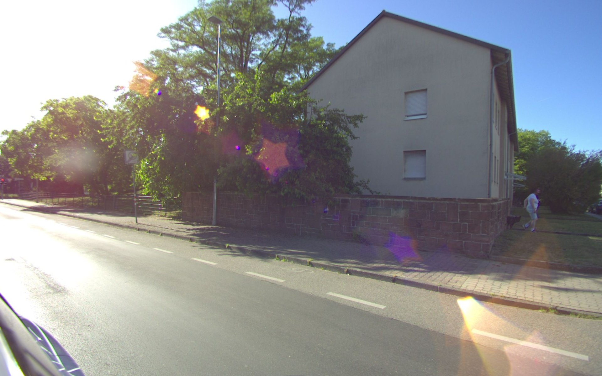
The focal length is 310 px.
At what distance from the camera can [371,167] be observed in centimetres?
1593

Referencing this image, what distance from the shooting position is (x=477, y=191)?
13174 millimetres

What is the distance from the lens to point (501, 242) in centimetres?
772

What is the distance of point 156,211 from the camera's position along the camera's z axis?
19412 millimetres

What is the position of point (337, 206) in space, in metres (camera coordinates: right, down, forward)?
(1.25, 0.59, 9.58)

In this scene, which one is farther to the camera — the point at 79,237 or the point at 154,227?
the point at 154,227

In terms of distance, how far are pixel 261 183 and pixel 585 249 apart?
8.96 meters

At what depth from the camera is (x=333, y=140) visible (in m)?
11.0

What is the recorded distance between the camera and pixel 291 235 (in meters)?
10.7

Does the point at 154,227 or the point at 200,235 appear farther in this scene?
the point at 154,227

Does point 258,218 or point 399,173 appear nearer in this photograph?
point 258,218

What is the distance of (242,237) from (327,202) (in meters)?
3.17

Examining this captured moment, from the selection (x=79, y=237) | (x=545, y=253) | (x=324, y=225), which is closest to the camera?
(x=545, y=253)

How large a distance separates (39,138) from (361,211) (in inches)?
1440

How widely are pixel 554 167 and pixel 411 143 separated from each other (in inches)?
554

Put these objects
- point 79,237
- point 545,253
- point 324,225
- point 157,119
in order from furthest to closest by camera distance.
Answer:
1. point 157,119
2. point 79,237
3. point 324,225
4. point 545,253

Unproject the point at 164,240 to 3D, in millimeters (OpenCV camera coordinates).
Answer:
(-4472, 1776, 10633)

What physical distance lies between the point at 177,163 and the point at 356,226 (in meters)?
8.17

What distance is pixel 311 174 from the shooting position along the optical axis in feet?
39.1

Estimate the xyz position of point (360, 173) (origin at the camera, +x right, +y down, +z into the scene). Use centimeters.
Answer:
(332, -69, 1626)

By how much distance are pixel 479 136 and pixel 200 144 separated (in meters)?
11.8

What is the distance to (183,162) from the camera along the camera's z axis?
1297 centimetres

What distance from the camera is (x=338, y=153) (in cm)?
1084
